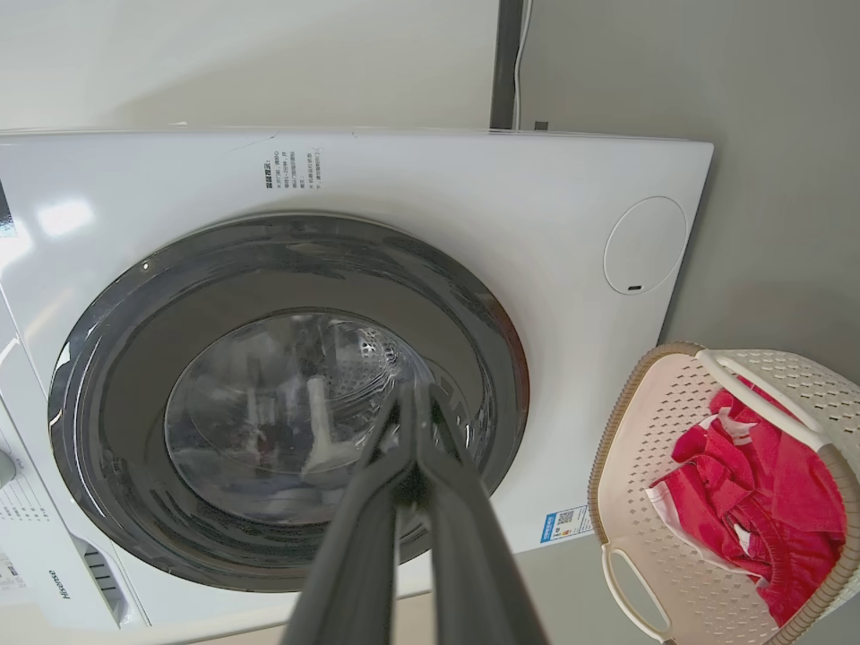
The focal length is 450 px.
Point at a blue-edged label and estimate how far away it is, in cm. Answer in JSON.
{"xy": [568, 522], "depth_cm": 71.9}
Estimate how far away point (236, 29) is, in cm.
67.8
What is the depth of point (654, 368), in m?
0.435
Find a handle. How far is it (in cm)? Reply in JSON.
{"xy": [795, 426], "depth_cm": 29.3}
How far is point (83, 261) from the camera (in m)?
0.365
